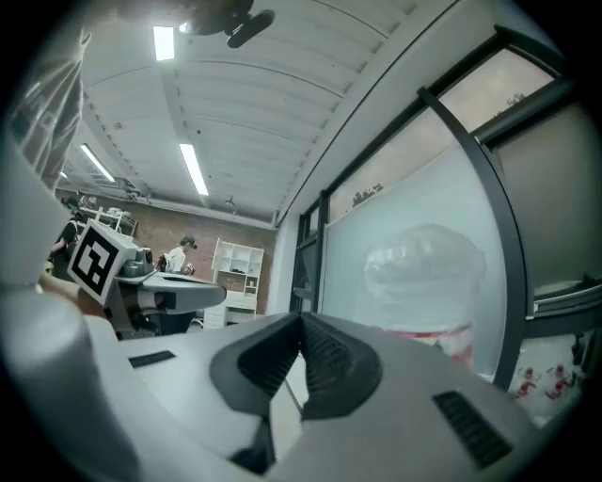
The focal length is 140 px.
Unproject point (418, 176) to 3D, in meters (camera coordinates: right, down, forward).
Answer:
(0.770, -0.440, 0.759)

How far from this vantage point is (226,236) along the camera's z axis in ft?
10.432

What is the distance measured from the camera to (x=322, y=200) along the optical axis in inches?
78.81

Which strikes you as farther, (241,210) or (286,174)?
(241,210)

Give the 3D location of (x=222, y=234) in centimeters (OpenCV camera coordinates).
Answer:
(-201.0, -15.5, 315.6)

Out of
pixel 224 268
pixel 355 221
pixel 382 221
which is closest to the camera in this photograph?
pixel 382 221

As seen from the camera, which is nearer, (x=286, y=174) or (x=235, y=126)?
(x=235, y=126)

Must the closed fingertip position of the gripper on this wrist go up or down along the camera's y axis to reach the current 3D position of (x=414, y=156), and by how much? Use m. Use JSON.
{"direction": "up", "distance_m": 0.679}

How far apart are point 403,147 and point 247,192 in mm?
2683

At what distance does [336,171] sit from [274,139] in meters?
0.906

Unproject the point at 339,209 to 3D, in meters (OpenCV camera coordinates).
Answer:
(0.434, -0.403, 1.739)

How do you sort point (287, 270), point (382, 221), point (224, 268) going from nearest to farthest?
point (382, 221), point (287, 270), point (224, 268)

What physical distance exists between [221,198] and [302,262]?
2.344m

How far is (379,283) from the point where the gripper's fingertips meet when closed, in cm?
17.6

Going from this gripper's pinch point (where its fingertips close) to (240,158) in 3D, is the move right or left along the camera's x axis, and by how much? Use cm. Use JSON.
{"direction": "left", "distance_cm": 97.5}

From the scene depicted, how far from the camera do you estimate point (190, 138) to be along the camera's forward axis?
1.402m

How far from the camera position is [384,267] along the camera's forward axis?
0.220 meters

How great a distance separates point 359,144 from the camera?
1255mm

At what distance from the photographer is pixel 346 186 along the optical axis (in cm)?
165.8

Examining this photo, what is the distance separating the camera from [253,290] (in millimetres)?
3007

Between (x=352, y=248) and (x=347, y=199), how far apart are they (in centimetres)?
62.1

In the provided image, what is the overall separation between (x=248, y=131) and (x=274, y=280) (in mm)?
2587

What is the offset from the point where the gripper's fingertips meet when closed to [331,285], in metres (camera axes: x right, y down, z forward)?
(0.307, 0.448, 1.426)

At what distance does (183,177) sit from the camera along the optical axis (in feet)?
7.028

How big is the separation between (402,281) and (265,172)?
2.442 metres

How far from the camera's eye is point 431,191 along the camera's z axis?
0.668 meters

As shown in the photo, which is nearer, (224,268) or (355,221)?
(355,221)
